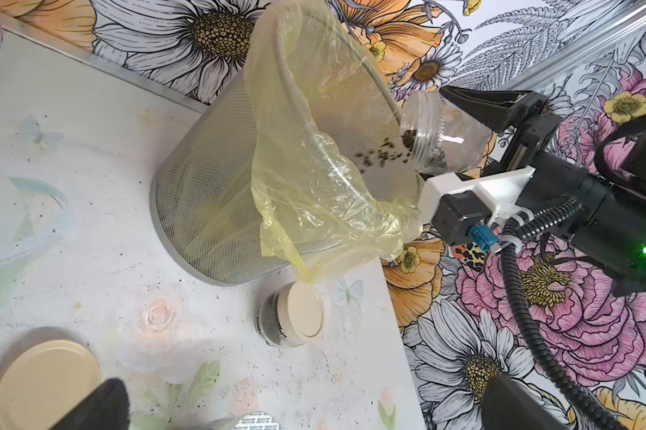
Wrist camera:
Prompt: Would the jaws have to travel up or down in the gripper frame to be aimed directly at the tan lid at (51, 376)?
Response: In the tool frame, the vertical direction toward the tan lid at (51, 376) is down.

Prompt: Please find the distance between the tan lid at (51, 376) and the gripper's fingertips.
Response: The tan lid at (51, 376) sits 0.332 meters from the gripper's fingertips.

